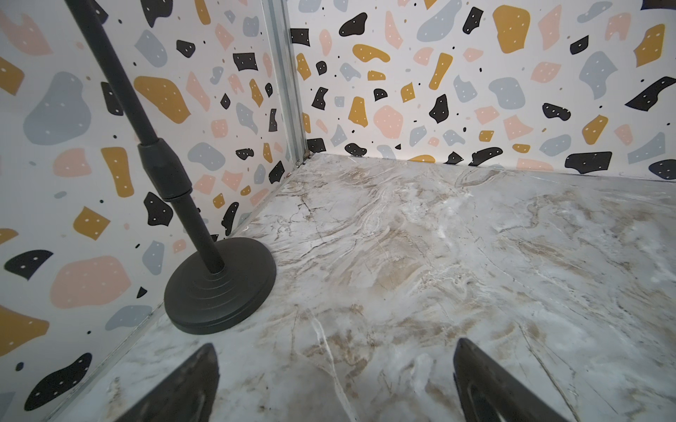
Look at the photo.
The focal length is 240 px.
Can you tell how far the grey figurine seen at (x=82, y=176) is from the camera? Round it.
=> can't see any grey figurine
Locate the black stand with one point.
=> (x=219, y=289)
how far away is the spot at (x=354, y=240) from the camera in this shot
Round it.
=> ~30 centimetres
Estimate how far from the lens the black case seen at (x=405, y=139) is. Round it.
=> can't see any black case
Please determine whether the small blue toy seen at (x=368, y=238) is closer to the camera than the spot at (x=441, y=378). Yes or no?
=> not in the image
